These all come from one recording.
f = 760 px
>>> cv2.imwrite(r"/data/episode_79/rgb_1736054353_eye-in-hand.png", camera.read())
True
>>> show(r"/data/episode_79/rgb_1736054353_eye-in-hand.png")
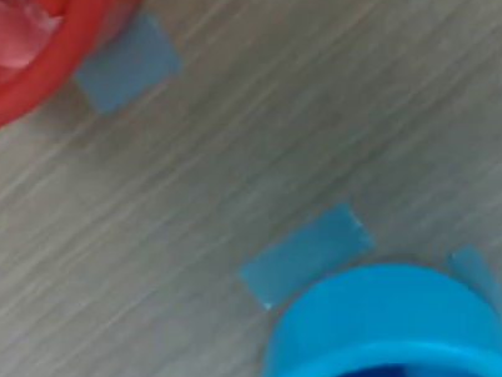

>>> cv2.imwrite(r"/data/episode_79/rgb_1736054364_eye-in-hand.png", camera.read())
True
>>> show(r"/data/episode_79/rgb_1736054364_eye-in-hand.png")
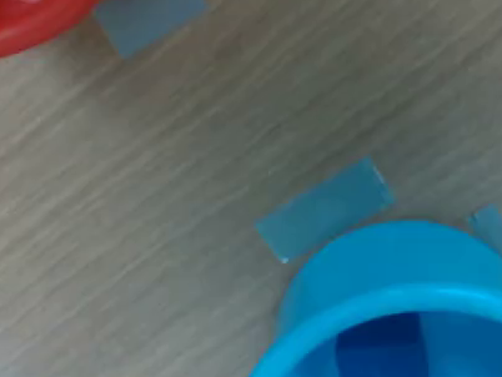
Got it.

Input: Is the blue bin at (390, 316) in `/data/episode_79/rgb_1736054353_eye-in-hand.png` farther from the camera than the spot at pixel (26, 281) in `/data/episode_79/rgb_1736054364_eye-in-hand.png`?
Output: no
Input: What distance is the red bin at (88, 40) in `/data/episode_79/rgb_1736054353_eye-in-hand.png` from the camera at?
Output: about 16.4 centimeters
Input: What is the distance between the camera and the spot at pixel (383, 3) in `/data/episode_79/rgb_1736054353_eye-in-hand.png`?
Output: about 22.5 centimeters
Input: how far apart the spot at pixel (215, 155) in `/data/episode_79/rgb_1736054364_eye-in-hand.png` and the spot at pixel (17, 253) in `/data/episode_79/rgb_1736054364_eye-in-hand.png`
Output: about 7.6 centimeters
